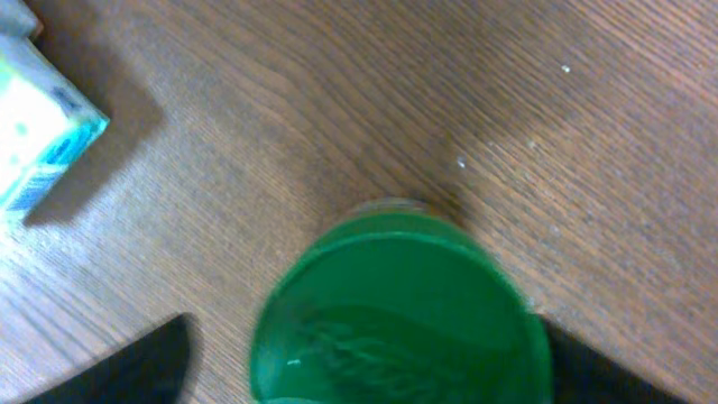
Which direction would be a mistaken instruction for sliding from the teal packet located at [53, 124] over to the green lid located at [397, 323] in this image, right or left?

left

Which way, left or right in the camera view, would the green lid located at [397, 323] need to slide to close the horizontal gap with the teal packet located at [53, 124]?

left

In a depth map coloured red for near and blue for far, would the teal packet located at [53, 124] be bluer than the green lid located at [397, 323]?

yes

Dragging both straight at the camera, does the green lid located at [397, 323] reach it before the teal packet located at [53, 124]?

yes

